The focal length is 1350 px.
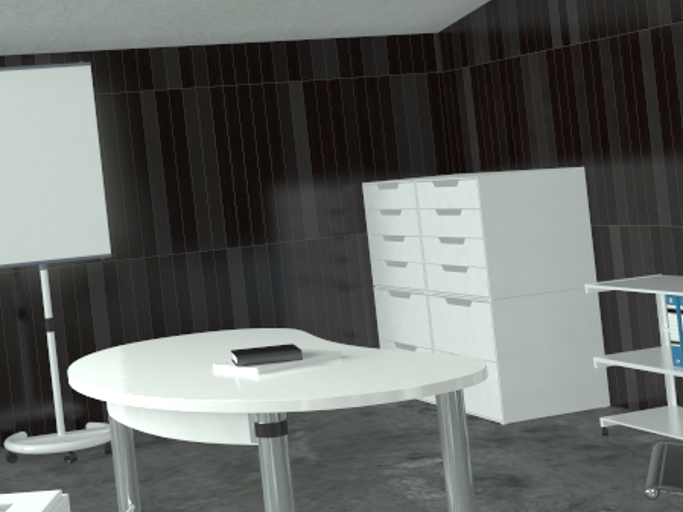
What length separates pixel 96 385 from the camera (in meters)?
3.70

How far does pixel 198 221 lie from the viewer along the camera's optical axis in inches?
282

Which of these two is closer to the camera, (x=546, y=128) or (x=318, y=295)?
(x=546, y=128)

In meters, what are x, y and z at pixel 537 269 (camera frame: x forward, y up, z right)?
(6.46, -0.06, 0.92)

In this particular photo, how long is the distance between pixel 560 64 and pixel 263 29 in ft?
5.09

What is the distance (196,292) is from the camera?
23.5 feet

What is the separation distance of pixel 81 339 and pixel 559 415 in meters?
2.43

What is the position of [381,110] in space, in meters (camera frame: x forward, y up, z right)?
(7.58, 0.82, 0.22)

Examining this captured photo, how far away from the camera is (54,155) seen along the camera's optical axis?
644 cm

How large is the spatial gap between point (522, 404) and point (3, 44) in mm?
3056

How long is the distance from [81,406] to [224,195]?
4.40 ft

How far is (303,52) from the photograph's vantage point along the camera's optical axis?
7.39 metres

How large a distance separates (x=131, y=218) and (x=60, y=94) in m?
0.86

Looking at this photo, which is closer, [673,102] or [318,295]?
[673,102]

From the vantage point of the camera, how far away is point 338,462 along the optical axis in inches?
233

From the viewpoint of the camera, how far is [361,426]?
6.67 m

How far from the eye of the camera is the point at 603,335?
261 inches

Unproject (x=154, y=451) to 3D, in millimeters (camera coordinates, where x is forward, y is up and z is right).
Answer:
(6435, -930, -890)

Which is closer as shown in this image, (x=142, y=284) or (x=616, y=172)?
(x=616, y=172)

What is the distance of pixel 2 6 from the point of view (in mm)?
5896

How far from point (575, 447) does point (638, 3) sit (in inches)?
77.4

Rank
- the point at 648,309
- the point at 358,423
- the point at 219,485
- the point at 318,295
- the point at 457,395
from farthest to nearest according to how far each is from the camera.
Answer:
the point at 318,295, the point at 358,423, the point at 648,309, the point at 219,485, the point at 457,395

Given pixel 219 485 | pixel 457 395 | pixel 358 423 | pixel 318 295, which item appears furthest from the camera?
pixel 318 295
